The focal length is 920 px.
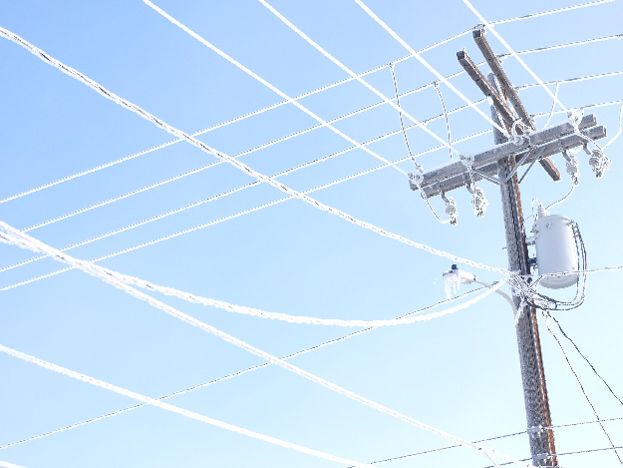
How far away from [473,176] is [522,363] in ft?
8.06

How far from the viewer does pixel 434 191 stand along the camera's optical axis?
11215 mm

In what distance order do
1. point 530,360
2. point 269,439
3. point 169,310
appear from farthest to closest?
point 530,360 → point 269,439 → point 169,310

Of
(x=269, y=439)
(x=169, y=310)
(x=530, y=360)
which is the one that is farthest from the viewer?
(x=530, y=360)

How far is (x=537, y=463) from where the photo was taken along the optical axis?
8823 mm

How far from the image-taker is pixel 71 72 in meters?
5.36

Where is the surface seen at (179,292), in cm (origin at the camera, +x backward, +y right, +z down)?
(-544, -78, 35)

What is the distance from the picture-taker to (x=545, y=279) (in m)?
10.2

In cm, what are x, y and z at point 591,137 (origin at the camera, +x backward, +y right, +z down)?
(-1092, 332, -115)

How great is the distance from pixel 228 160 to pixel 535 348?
14.9ft

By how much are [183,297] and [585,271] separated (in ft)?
20.1

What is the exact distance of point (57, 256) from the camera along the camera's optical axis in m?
4.71

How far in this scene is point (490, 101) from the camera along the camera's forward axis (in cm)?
1108

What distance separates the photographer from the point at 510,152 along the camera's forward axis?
10667 mm

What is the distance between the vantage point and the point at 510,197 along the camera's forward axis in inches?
414

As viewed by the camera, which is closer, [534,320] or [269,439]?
[269,439]

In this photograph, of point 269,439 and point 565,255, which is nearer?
point 269,439

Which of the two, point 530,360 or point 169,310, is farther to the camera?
point 530,360

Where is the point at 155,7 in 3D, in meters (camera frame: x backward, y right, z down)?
(-6.21, -1.05, -1.52)

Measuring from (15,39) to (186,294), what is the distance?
1731 millimetres

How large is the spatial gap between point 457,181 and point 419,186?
1.50 feet

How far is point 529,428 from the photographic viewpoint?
9.03m

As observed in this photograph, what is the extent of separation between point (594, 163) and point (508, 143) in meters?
1.21
